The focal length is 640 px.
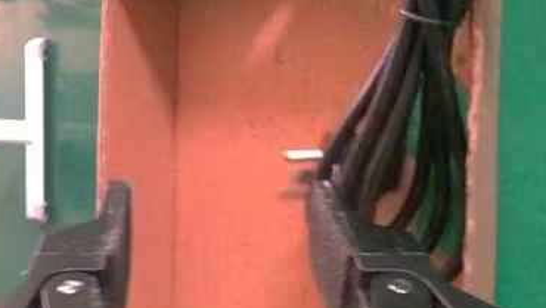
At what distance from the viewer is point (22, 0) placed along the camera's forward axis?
1.769 meters

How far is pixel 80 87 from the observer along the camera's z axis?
1.636 metres

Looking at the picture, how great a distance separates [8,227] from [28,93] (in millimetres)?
423

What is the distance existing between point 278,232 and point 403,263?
191 mm

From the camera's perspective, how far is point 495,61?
24.5cm

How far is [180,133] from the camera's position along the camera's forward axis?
35.6 cm

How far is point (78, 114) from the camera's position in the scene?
164.3 centimetres

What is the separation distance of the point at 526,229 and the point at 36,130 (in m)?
1.619

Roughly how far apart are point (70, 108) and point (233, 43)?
1.428 m

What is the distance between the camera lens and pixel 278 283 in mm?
318

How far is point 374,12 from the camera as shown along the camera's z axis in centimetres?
28.8

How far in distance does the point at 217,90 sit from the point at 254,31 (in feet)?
0.120

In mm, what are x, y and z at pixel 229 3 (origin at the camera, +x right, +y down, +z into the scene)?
(-24, -77, 336)

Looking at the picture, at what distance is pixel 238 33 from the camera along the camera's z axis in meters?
0.333

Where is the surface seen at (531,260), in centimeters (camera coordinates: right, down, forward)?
(9.8, 4.2, 26.1)

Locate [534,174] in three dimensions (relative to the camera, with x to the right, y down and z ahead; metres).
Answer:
(0.098, 0.008, 0.261)

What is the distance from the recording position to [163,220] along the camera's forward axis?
35.1 centimetres

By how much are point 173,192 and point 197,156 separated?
0.026m
